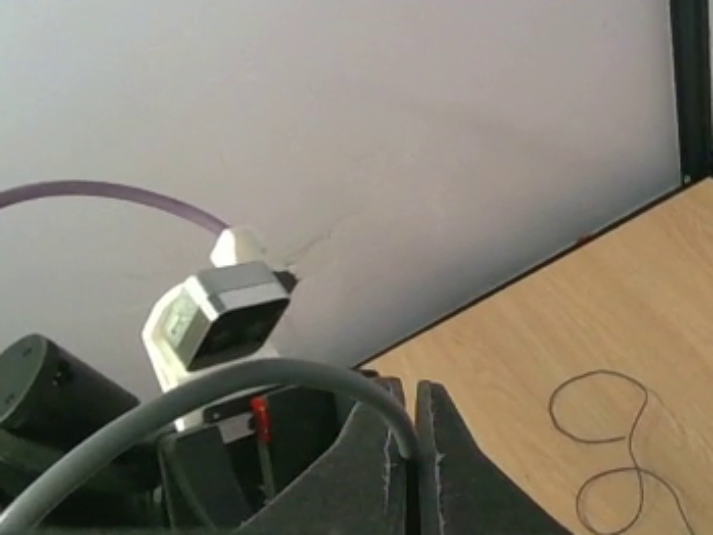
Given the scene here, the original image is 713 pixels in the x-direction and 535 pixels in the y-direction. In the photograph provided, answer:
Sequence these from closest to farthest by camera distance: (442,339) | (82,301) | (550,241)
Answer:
(82,301)
(442,339)
(550,241)

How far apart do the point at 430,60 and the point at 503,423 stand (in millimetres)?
363

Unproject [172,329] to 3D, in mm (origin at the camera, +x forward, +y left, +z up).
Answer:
(349, 77, -27)

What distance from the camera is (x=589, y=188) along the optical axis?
0.950 m

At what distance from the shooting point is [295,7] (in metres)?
0.715

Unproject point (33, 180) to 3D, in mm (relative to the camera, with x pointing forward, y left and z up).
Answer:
(720, 275, 74)

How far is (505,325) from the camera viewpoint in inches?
34.23

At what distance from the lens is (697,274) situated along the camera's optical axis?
0.821m

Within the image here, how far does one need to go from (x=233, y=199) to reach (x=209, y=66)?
0.133 metres

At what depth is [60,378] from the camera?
1.217 feet

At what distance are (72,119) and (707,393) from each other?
0.614 m

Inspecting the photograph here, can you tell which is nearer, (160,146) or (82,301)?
(160,146)

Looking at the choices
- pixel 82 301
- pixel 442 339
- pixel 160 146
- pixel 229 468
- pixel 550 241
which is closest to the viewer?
pixel 229 468

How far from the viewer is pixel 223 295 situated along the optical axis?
33.6 cm

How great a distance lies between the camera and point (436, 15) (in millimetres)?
762

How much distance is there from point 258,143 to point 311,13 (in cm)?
13.0

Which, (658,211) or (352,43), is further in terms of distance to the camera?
(658,211)

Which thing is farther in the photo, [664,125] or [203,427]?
[664,125]

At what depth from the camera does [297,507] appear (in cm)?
8.7

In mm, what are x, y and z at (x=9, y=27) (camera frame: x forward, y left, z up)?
(649, 265, 184)

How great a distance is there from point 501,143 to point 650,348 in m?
0.271

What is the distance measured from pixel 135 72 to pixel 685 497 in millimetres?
589

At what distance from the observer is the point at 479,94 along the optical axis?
82.6cm
